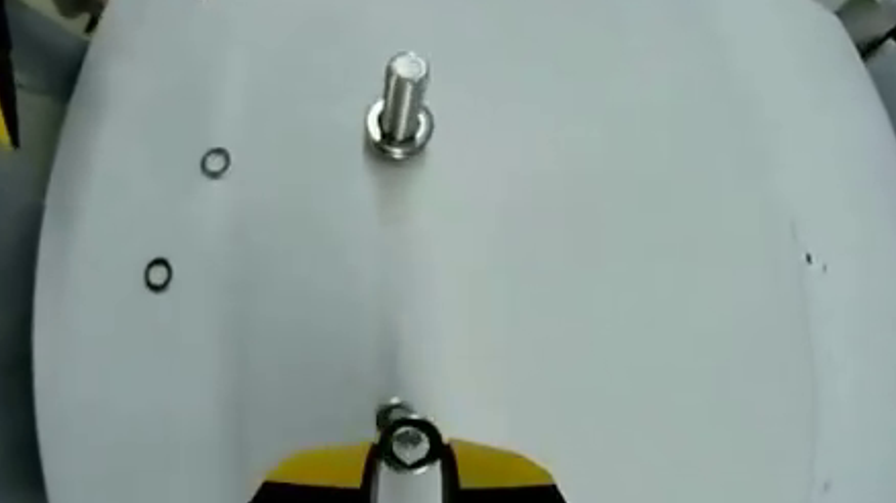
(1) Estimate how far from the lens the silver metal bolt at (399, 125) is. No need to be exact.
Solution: 20 centimeters
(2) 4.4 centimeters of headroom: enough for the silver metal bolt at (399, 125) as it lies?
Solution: no
